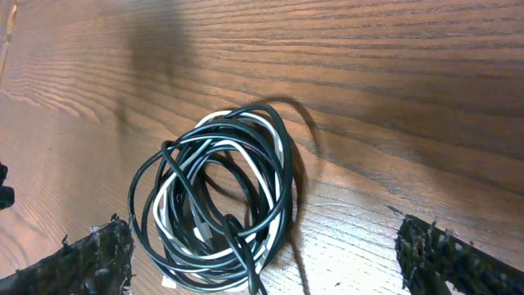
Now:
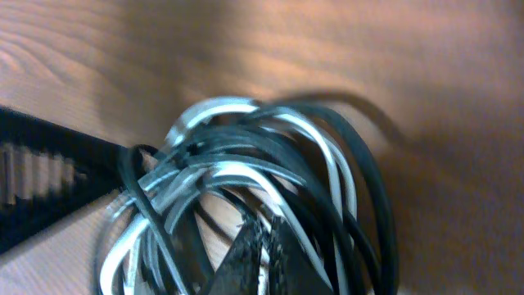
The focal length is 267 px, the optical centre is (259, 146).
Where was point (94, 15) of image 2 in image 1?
[167, 91]
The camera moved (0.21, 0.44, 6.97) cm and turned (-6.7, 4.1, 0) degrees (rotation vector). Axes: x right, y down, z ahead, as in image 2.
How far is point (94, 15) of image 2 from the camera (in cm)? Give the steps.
Same point in image 1: (167, 91)
Lens distortion: small
Corrected for the turn = (167, 91) rotated by (6.7, -4.1, 0) degrees = (142, 55)
Disparity in x = 142 - 94 = 48 px
Pixels from centre = 142 - 259 = -117 px
Depth = (focal length · move right - pixels from centre · move ahead) / disparity = (267 · 0.21 - (-117) · 6.97) / 48 = (56.07 - (-815.49)) / 48 = 871.56 / 48 = 18.2 cm
